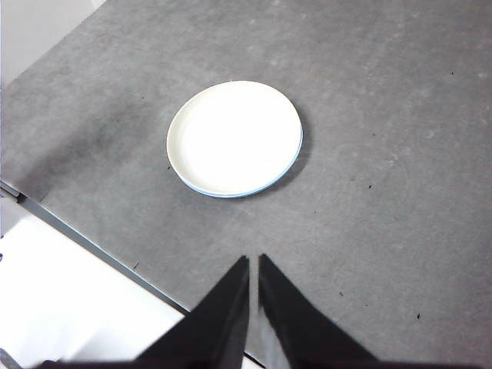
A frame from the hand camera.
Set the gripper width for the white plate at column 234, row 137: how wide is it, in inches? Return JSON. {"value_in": 7.9}
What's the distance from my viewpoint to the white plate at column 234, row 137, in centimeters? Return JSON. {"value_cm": 53.7}
